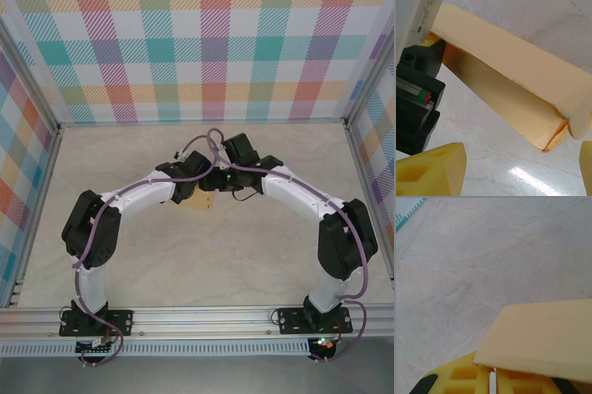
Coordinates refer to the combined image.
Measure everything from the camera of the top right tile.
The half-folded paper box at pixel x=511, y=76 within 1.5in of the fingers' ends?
nope
